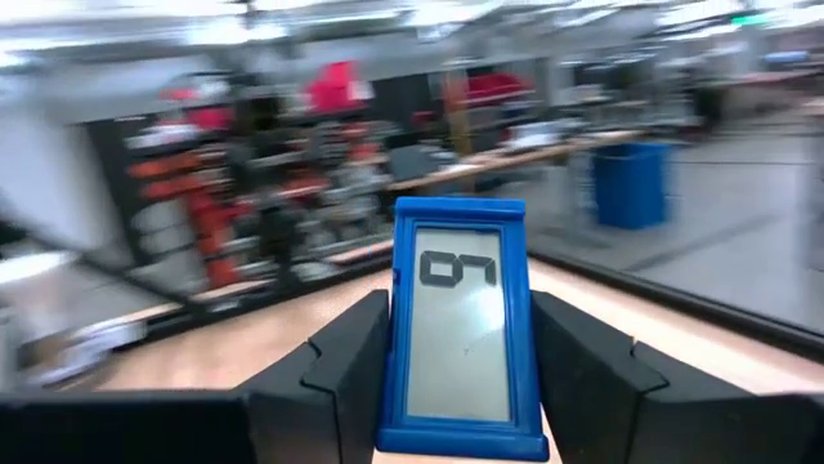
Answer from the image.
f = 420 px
Side to side, the width of the pale screen is about 0.8 in.
Tip to tip, the pale screen measures about 1.8 in.
